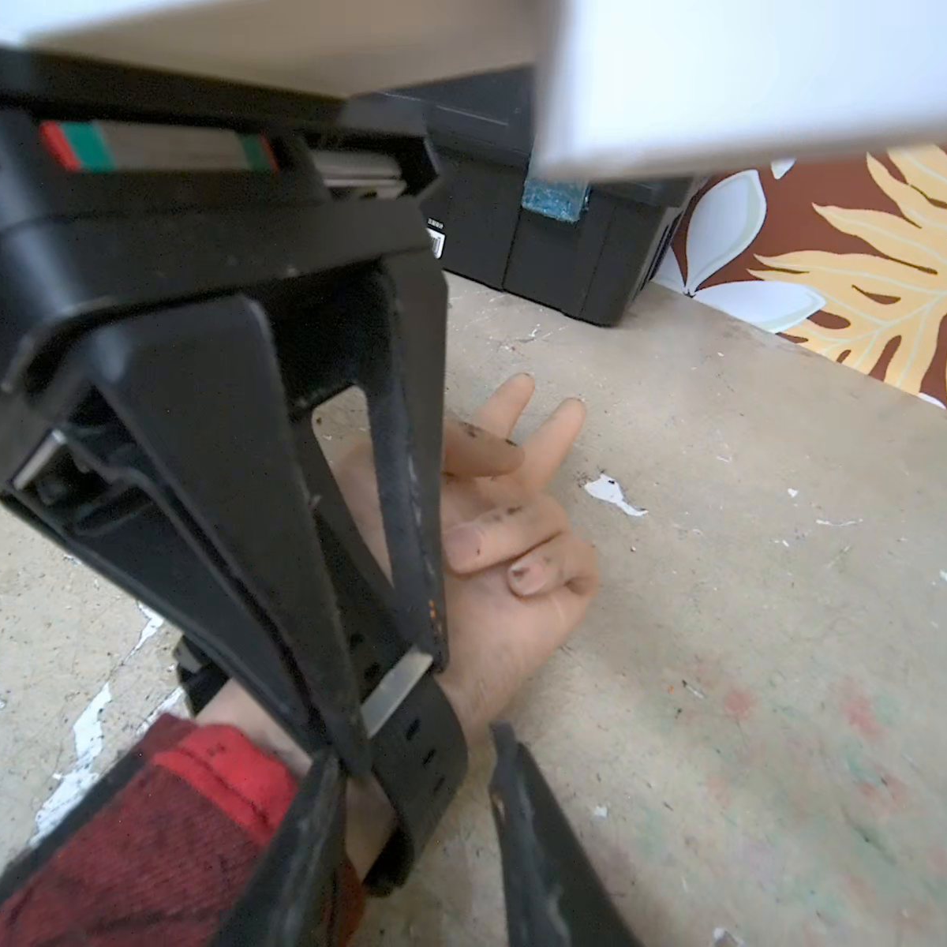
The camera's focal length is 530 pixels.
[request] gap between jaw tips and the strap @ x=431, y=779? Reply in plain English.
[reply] The strap @ x=431, y=779 is 1.4 centimeters away.
